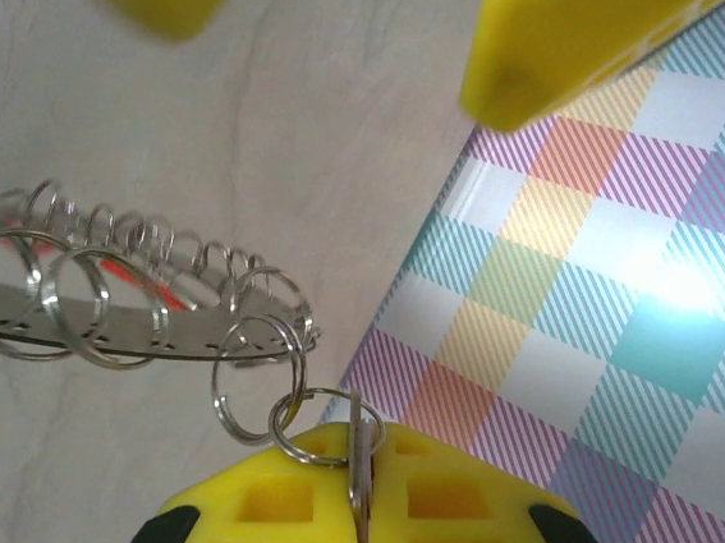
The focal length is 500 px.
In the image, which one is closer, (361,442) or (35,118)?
(361,442)

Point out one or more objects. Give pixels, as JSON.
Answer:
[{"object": "small split ring", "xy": [315, 427]}]

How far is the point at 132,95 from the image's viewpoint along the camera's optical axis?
0.949 ft

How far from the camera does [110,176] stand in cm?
29.8

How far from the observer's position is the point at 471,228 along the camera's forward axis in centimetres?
64.9

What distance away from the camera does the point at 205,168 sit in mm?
349

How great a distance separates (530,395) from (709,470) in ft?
0.569

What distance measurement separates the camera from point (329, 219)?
1.582 feet

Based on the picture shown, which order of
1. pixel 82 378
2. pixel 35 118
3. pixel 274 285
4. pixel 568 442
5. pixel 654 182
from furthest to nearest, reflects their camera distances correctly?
pixel 654 182 > pixel 568 442 > pixel 274 285 > pixel 82 378 > pixel 35 118

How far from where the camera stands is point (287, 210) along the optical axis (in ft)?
1.415

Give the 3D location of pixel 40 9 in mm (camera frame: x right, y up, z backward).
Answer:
(-158, 128, -238)

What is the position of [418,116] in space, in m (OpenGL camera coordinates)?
(0.060, 0.166, -0.535)

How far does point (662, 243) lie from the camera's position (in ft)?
1.819

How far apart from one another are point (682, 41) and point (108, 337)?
2.384 feet

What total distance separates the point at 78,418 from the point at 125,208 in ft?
0.505

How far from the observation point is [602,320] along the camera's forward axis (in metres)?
0.558

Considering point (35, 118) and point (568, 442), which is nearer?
point (35, 118)
